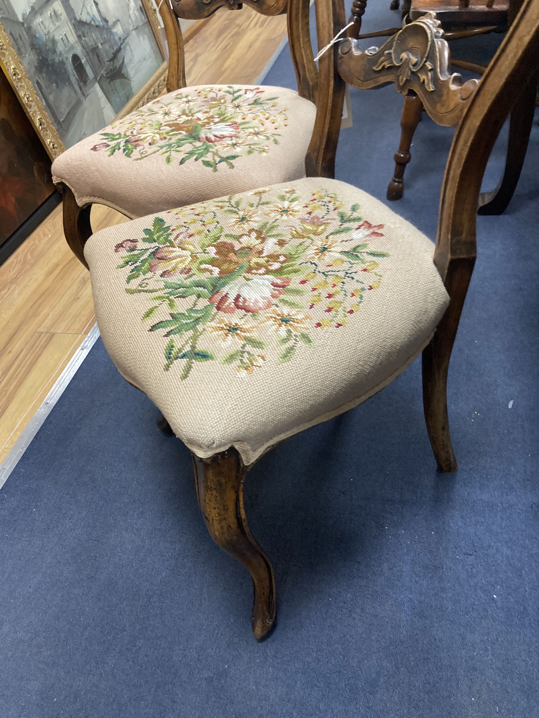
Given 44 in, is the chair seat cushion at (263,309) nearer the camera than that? Yes.
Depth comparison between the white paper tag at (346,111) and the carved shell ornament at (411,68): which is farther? white paper tag
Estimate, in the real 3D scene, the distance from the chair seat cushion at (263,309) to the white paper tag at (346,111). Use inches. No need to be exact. 17
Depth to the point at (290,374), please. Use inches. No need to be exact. 30
